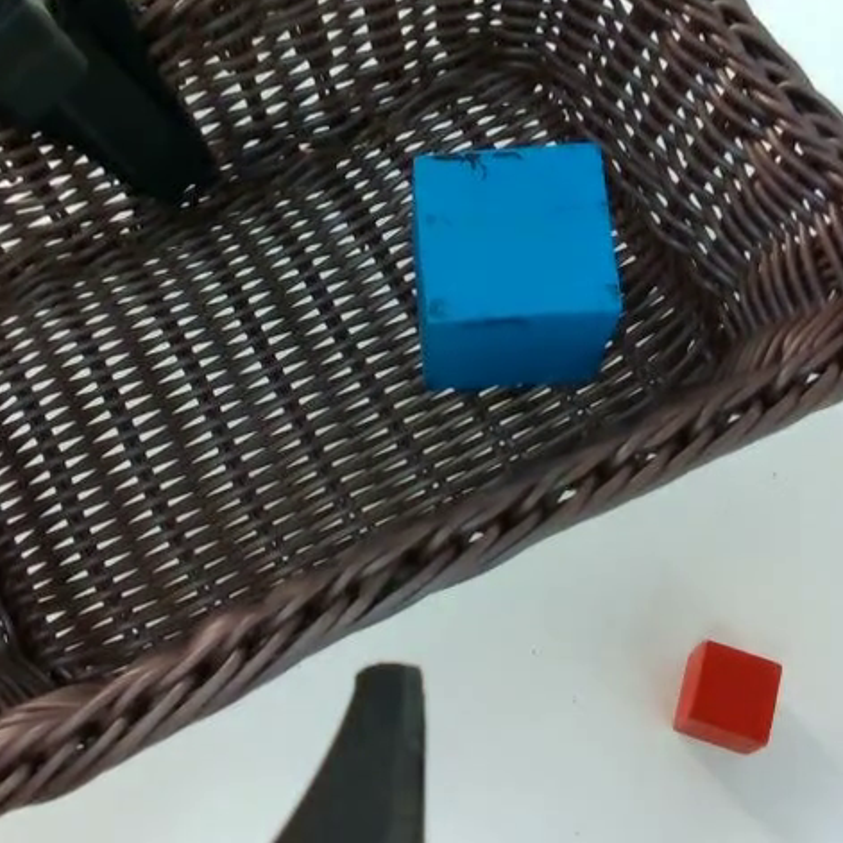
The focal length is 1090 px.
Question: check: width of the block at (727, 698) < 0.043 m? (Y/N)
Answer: Y

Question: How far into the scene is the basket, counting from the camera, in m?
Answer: 0.410 m

